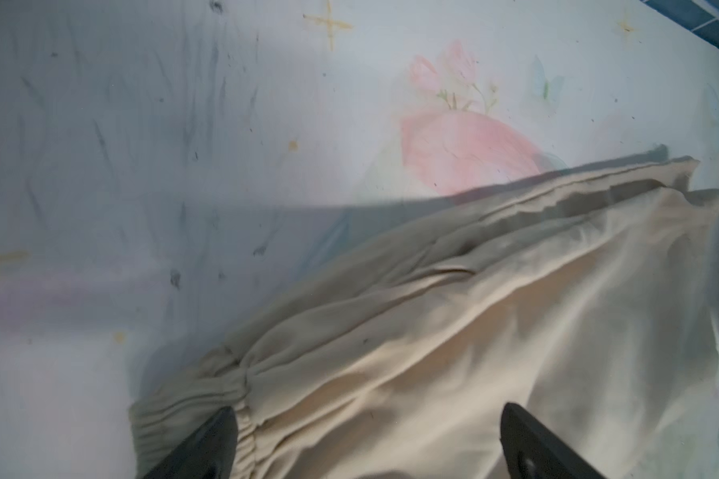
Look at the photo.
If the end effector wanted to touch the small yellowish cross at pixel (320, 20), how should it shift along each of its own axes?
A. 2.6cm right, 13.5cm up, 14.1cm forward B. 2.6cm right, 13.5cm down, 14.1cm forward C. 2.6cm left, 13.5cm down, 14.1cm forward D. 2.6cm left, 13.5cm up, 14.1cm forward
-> D
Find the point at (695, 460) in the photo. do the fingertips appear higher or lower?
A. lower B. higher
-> B
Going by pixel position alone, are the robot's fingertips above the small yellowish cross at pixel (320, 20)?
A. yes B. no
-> B
